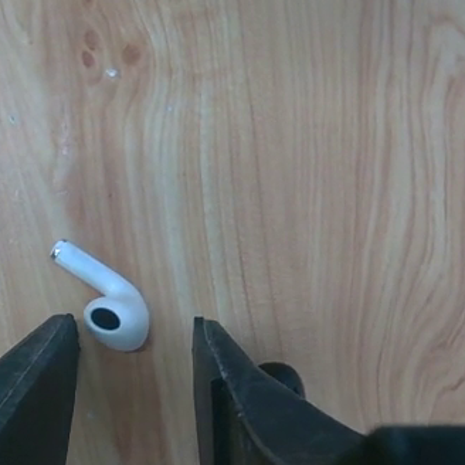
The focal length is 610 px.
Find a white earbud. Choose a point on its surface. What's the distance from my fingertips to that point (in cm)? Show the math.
Where the fingertips would meet: at (132, 334), depth ≈ 14.9 cm
White earbud: at (115, 312), depth ≈ 15.1 cm
Ahead = object depth - fingertip depth = 15.1 - 14.9 = 0.2 cm
Right of the fingertips ≈ -0.4 cm
Down from the fingertips ≈ -0.5 cm
Distance = √(ahead² + right² + down²) = √(0.2² + (-0.4)² + (-0.5)²) = 0.7 cm
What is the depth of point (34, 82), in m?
0.154
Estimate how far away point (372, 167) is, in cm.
16.9
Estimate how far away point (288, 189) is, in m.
0.165
